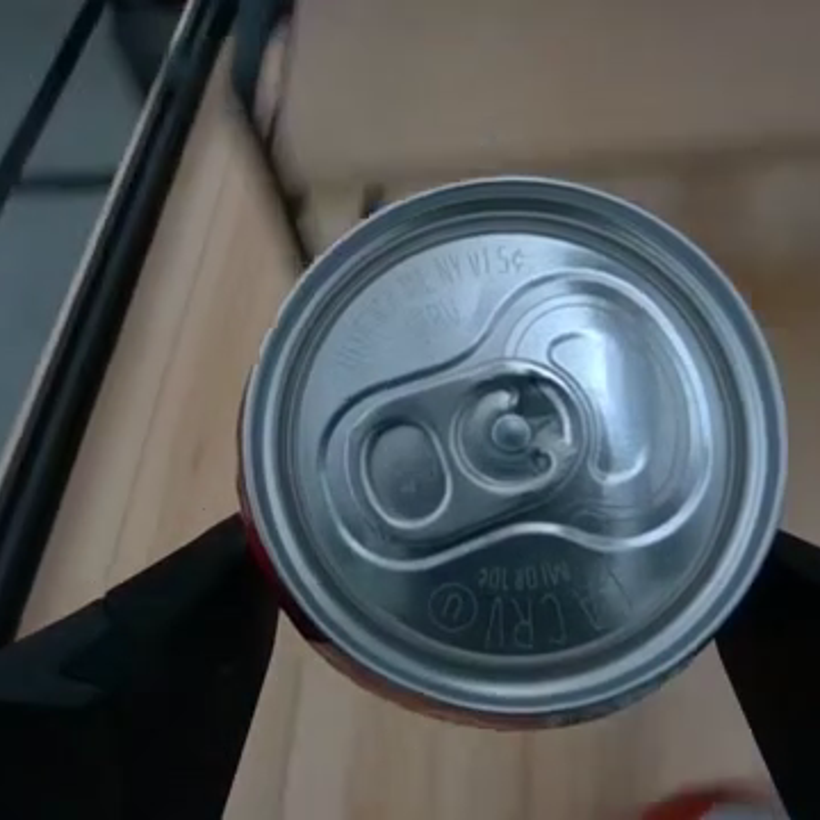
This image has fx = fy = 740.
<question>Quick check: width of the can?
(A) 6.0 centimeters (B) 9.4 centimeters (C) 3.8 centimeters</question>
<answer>(A) 6.0 centimeters</answer>
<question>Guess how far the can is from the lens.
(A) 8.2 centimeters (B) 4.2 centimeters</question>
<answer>(A) 8.2 centimeters</answer>
